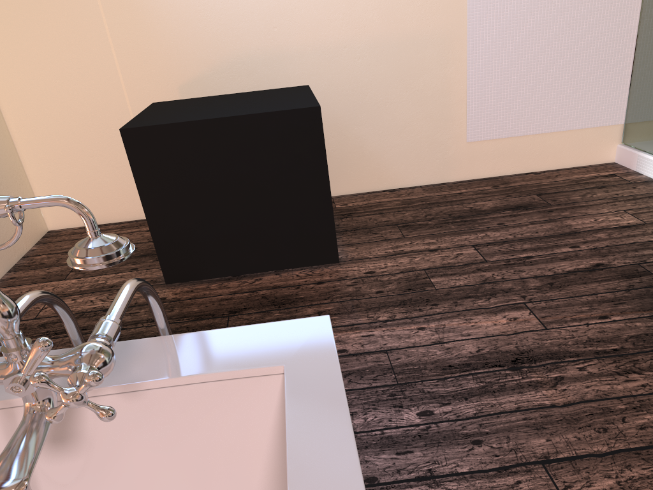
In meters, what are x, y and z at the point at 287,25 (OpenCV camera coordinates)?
(-0.23, -1.43, 3.34)

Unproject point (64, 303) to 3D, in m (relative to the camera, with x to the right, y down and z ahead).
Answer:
(-0.45, 0.06, 0.97)

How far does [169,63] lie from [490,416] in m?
2.75

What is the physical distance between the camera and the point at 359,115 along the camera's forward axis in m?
3.60

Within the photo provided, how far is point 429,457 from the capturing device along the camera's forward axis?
160 cm

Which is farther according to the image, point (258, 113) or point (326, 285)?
point (326, 285)

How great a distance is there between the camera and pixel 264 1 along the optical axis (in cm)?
328

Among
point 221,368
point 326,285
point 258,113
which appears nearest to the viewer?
point 221,368

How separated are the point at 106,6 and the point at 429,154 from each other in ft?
7.02

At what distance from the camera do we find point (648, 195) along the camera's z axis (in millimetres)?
3253

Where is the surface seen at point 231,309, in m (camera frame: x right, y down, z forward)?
(-0.42, 0.18, 2.49)

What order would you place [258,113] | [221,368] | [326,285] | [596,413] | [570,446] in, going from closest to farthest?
[221,368] → [570,446] → [596,413] → [258,113] → [326,285]

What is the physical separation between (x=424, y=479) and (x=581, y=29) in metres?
3.12

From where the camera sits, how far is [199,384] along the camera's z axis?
2.95ft

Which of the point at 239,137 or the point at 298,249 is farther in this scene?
the point at 298,249

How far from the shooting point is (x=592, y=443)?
1580 millimetres

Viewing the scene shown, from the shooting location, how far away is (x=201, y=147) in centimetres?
249

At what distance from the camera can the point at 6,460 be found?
2.05 feet

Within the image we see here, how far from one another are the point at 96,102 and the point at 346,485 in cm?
334

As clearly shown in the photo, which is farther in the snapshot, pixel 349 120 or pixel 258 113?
pixel 349 120

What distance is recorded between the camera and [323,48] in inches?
134

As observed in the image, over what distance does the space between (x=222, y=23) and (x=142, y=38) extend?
0.47 m

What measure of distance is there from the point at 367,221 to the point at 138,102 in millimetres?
1576
